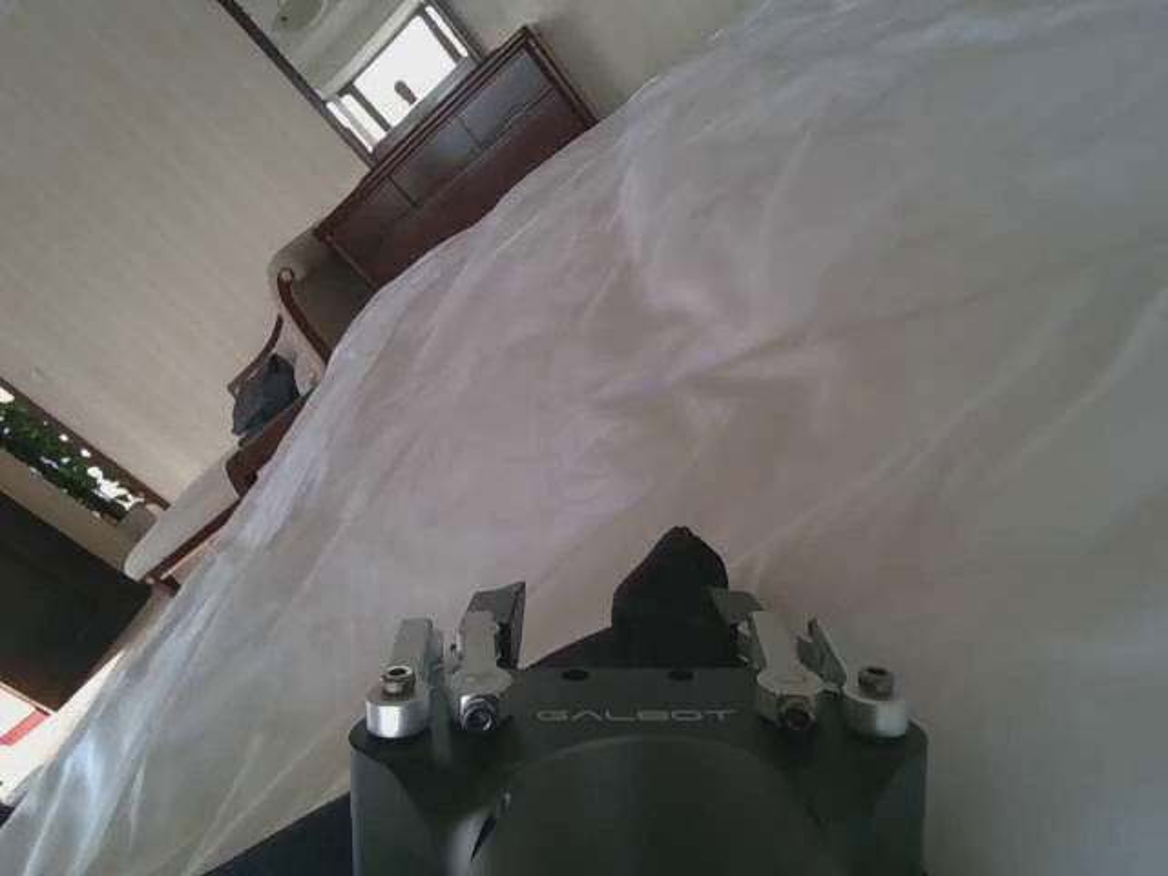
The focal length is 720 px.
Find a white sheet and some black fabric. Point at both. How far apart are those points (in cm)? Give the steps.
White sheet: at (825, 311), depth: about 31.8 cm
Black fabric: at (269, 391), depth: about 318.8 cm
Offset across the image: about 149.6 cm
Depth offset = 318.8 - 31.8 = 287.0 cm
Total distance = sqrt(offset across the image^2 + depth offset^2) = sqrt(149.6^2 + 287.0^2) = 323.6 cm
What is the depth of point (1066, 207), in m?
0.256
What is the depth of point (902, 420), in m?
0.242
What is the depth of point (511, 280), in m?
0.737
